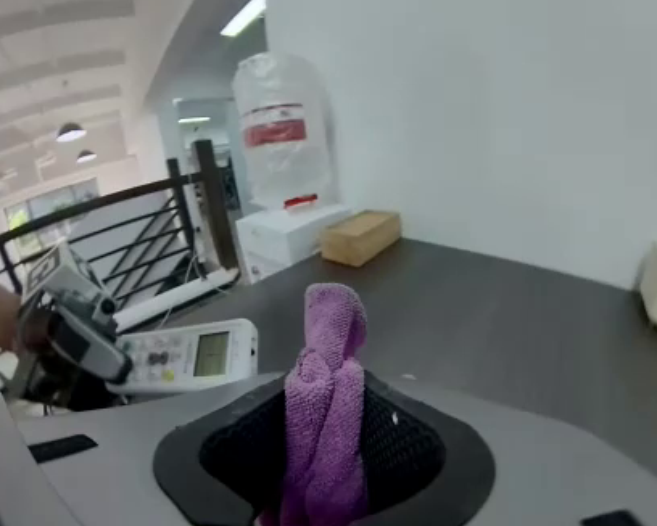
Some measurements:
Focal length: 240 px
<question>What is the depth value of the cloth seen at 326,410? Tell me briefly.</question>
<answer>Estimated at 3.3 inches.</answer>
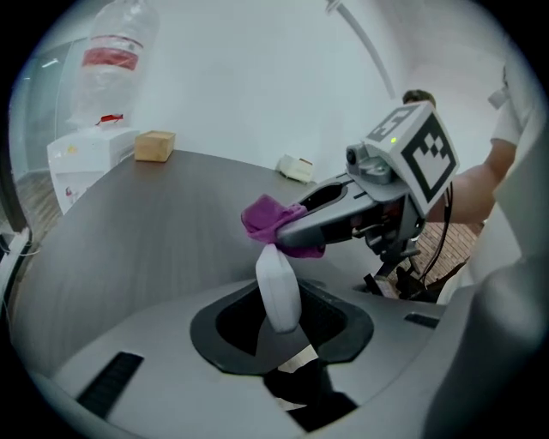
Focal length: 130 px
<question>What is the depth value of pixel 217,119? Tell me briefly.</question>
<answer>Estimated at 20.0 inches.</answer>
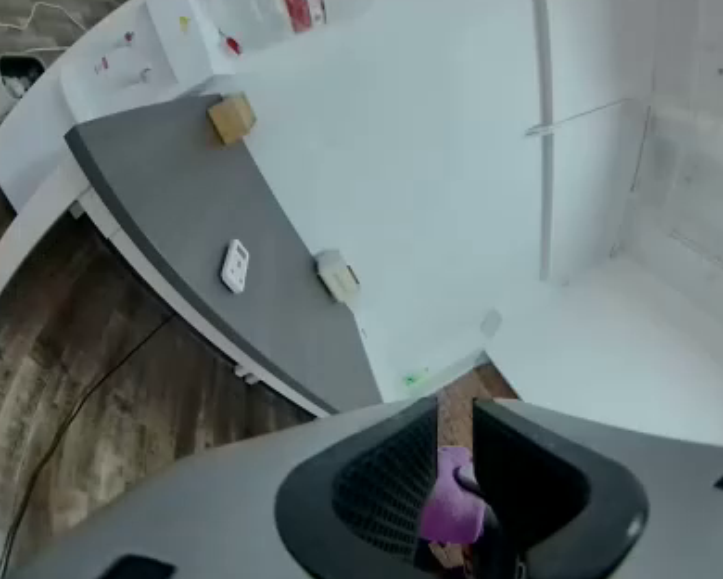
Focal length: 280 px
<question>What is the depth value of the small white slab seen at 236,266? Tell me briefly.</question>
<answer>Estimated at 20.9 inches.</answer>
